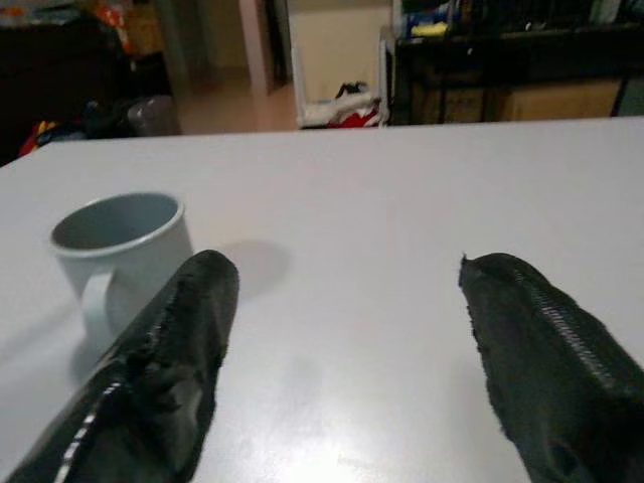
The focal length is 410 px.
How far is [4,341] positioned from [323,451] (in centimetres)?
25.0

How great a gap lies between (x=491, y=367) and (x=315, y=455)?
0.155m

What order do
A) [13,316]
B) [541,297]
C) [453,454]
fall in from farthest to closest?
1. [13,316]
2. [453,454]
3. [541,297]

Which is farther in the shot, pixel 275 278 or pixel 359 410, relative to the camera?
pixel 275 278

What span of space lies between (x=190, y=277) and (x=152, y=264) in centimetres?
17.7

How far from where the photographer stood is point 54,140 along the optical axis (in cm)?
110.3

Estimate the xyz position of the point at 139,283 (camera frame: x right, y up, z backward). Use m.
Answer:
(-0.109, -0.027, -0.240)

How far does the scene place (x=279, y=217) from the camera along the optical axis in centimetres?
41.4

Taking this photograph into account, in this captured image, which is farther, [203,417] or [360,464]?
[360,464]

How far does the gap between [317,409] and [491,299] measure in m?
0.173

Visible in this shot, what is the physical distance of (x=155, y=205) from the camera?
282 mm

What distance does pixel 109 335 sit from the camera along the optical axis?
0.222 meters

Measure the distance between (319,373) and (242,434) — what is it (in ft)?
0.184

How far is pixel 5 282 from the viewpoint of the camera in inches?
13.94

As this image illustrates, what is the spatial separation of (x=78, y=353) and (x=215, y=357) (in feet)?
0.827

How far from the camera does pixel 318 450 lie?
0.698 feet

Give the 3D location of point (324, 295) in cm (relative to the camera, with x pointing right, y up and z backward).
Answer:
(0.1, -4.4, -31.2)

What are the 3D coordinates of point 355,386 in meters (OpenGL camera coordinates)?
(0.019, -0.088, -0.241)

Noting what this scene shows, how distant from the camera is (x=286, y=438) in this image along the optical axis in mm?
220

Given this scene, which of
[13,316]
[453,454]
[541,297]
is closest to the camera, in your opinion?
[541,297]

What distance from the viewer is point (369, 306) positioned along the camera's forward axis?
29.6 centimetres

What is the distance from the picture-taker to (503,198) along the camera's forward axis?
408mm

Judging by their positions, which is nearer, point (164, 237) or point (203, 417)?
point (203, 417)
